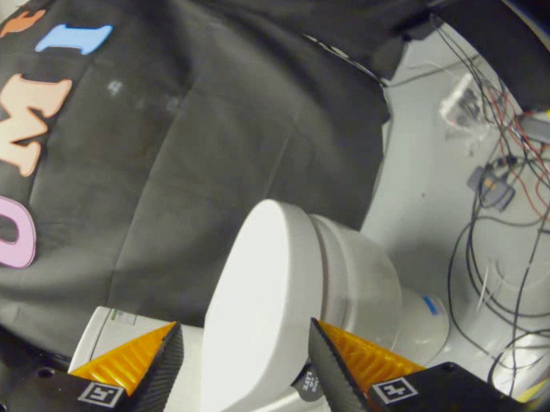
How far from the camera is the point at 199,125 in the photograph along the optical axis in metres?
0.715

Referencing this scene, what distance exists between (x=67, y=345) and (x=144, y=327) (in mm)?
507

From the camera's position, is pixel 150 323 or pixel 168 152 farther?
pixel 168 152

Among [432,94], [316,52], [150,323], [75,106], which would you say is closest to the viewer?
[150,323]

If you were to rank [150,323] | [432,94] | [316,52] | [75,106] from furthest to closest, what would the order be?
1. [316,52]
2. [432,94]
3. [75,106]
4. [150,323]

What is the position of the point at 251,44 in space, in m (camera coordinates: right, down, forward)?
(-0.061, -0.645, 0.735)

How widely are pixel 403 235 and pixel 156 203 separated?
0.682 metres

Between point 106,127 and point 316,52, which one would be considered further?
point 316,52

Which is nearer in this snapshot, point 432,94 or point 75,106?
point 75,106

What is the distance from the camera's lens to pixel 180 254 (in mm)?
711

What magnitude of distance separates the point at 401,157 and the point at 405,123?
17.3cm

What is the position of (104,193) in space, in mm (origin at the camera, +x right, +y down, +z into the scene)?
(-485, -52, 639)

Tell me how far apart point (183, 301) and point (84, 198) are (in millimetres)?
473

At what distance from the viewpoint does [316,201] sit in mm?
806

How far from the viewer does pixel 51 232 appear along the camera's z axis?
0.586 metres

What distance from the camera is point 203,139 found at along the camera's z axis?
2.364ft

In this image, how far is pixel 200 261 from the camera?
2.393 ft

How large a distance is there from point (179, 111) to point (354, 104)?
57.9cm

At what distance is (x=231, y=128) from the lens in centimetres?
74.2

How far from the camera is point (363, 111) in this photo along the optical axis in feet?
2.753

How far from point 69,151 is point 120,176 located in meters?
0.197

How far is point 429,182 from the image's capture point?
0.609m

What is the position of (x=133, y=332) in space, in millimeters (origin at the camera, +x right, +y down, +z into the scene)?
(-312, 322, 456)
